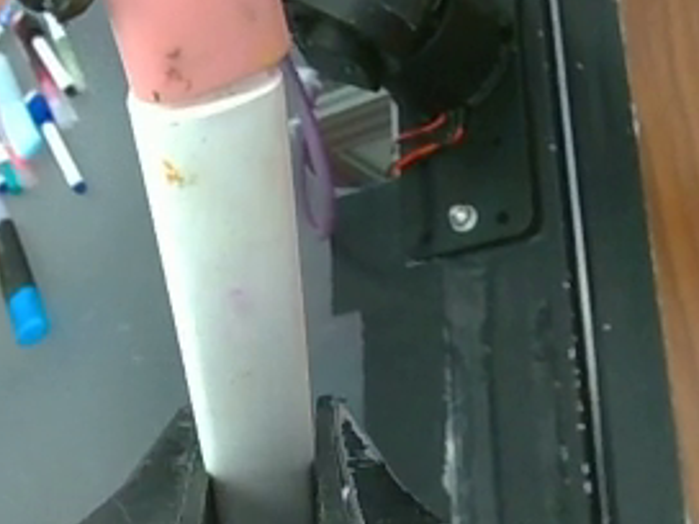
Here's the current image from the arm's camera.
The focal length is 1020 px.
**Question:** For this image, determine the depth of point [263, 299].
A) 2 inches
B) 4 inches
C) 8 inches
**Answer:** B

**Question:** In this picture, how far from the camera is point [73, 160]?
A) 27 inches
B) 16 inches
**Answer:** A

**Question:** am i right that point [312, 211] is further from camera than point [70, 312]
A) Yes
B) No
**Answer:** B

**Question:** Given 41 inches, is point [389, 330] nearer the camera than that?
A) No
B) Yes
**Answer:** B

